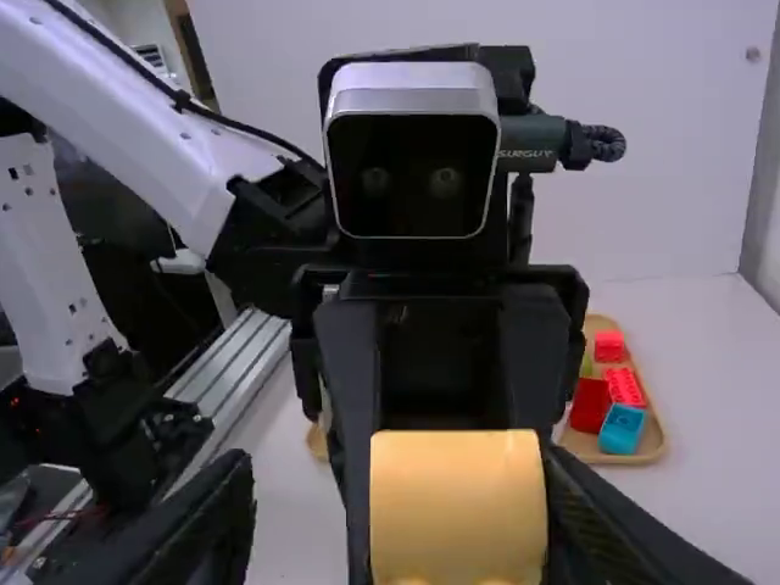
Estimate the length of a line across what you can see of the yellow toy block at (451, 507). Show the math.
Physical size ≈ 3.1 cm
Edges: (369, 507), (546, 507)
Size in the image = 546 − 369 = 177 px
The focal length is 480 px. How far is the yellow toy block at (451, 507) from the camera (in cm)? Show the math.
Depth = focal length × physical size ÷ size in the image = 480 × 3.1 ÷ 177 = 8.4 cm
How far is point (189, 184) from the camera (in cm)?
24.3
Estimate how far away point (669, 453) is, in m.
0.460
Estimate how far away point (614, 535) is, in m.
0.062
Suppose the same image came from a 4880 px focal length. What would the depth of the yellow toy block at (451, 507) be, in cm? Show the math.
Depth = focal length × physical size ÷ size in the image = 4880 × 3.1 ÷ 177 = 85.5 cm
